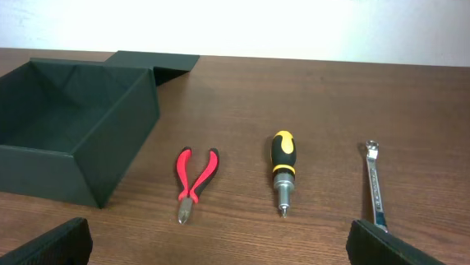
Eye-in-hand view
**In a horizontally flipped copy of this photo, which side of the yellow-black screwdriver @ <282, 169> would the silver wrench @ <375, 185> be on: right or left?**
left

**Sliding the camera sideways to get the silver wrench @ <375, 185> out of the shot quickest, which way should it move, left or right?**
left

